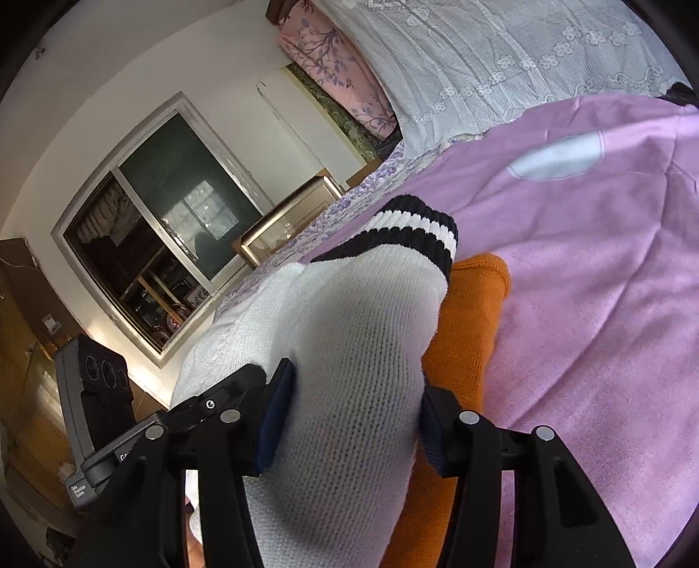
Prompt: how far is pixel [272, 417] from the garment near [358, 315] in real life
[centimetres] Return JSON.
Response: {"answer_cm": 5.2}

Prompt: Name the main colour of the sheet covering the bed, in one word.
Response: Purple

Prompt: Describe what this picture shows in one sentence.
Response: A black gripper holds a white knitted item with black stripes beside an orange cloth, over a bed in a room with a window.

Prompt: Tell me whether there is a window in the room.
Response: Yes, there is a window.

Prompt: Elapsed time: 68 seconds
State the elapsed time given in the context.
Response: The elapsed time is 68 seconds.

